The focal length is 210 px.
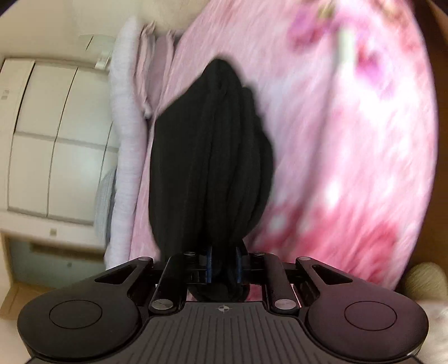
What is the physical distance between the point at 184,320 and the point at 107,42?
2003mm

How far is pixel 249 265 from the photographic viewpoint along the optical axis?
0.094 meters

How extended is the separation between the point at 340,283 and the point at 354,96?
13.8 cm

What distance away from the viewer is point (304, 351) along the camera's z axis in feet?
0.118

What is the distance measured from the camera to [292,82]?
181mm

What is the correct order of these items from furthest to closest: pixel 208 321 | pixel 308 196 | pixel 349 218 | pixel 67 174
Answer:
pixel 67 174 > pixel 308 196 > pixel 349 218 > pixel 208 321

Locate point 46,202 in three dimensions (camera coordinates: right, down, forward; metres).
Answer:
(-2.009, 0.108, 1.743)

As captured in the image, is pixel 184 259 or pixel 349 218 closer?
pixel 184 259

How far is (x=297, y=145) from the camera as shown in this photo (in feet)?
0.567

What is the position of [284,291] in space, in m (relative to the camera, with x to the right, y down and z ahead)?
(0.021, 0.033, 0.062)

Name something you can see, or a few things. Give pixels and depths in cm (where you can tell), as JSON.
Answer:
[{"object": "black garment", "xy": [210, 156]}, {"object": "pink flowered bedspread", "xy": [350, 140], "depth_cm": 13.0}]

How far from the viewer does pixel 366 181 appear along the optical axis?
124mm

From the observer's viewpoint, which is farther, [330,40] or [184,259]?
[330,40]

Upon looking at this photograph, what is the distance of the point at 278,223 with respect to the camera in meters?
0.182

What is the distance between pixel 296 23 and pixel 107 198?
1.032 m

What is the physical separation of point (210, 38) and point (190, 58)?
0.135 m

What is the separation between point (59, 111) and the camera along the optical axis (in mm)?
1607

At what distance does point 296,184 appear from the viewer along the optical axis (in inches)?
6.68
